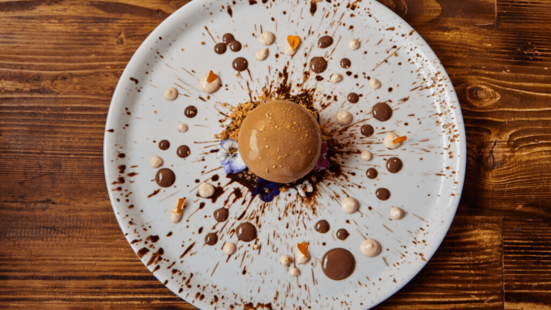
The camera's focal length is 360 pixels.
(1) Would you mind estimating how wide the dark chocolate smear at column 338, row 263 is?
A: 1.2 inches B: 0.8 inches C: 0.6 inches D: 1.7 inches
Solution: A
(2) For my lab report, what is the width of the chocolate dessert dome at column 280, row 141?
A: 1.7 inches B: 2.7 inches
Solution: B
